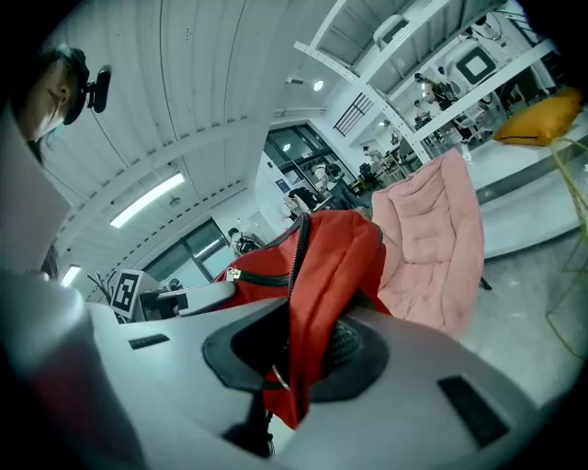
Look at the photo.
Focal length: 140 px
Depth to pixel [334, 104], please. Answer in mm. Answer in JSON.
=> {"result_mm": 4771}
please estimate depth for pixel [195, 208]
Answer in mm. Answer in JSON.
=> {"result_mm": 2731}
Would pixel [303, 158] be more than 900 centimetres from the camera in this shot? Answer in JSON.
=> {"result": false}
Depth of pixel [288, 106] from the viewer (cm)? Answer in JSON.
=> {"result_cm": 419.5}
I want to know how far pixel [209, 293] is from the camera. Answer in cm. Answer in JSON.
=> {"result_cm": 14.2}
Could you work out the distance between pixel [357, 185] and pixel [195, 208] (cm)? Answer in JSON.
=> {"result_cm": 505.0}
